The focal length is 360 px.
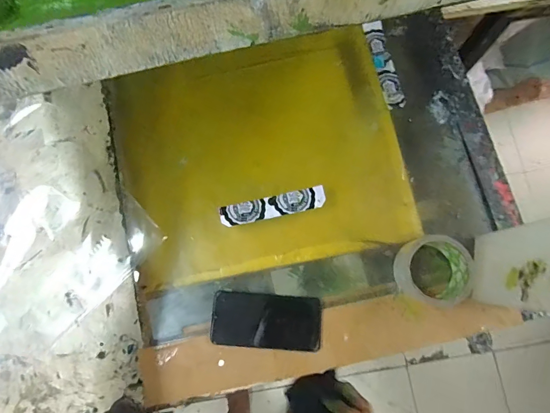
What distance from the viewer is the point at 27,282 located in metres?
0.526

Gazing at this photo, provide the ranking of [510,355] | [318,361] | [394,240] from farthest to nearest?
1. [510,355]
2. [394,240]
3. [318,361]

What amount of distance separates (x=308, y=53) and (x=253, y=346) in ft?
1.579

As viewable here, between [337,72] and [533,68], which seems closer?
[337,72]

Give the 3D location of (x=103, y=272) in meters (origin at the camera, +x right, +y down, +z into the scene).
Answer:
(-0.252, 0.098, 0.528)

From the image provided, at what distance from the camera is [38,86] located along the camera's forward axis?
25.6cm

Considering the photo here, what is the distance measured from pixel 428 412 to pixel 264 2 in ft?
4.660

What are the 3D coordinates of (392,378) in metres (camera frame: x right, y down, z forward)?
(0.393, 0.574, 1.200)

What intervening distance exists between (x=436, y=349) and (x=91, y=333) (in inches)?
44.99

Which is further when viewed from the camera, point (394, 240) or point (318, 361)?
point (394, 240)

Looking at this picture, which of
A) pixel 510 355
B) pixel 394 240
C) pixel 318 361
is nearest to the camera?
pixel 318 361

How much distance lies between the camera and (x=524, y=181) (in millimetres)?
1367

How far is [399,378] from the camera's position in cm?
120.4

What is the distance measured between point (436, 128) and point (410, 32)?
0.170 meters

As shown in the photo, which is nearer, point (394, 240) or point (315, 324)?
point (315, 324)

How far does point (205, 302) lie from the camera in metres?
0.522

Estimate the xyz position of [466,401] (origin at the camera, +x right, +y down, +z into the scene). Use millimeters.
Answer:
(647, 657, 1213)

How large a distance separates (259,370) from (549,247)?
1.247 feet

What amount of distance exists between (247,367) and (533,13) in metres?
0.835

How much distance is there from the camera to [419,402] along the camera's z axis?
4.136ft

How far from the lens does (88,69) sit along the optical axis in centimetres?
25.3

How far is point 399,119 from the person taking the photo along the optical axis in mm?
573

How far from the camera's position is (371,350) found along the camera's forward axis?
0.502 m
